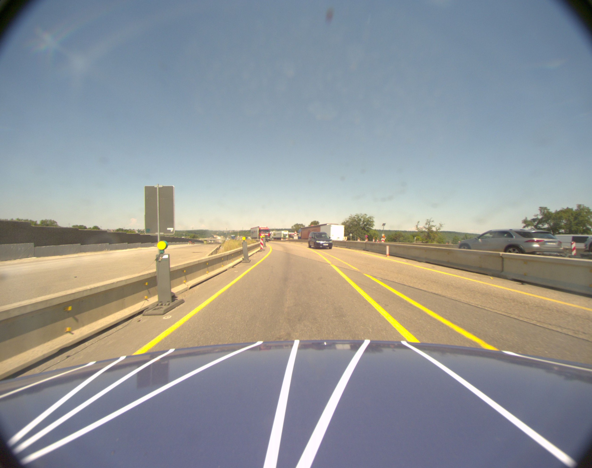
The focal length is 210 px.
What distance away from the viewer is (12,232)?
26.8 meters

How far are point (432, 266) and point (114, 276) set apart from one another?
17.9m

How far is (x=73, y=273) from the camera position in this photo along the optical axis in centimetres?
1417

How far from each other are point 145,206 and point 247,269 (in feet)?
16.6

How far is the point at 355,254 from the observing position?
613 inches

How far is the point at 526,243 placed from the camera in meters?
10.9

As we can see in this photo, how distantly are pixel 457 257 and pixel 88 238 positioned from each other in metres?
58.5

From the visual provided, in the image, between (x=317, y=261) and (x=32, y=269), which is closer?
(x=317, y=261)

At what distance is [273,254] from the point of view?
17.0 meters

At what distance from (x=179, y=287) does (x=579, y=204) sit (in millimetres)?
73546

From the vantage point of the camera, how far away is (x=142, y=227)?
853 centimetres

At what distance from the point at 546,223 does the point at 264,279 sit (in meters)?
68.2

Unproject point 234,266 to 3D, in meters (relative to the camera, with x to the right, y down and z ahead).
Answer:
(-3.19, 1.50, 10.55)

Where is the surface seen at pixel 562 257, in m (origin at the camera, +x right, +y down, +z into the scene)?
(12.54, 1.00, 9.83)

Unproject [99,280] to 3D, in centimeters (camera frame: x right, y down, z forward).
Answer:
(-1089, 245, 1145)

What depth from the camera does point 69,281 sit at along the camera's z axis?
37.3 ft

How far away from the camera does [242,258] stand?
13.0m

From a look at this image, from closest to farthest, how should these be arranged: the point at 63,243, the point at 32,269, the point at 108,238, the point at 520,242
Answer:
the point at 520,242 → the point at 32,269 → the point at 63,243 → the point at 108,238

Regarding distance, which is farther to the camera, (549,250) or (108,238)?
(108,238)

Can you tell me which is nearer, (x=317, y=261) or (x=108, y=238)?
(x=317, y=261)

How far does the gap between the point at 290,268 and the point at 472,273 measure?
23.3 ft

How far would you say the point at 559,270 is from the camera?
16.8 feet

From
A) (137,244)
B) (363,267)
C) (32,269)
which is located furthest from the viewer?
(137,244)
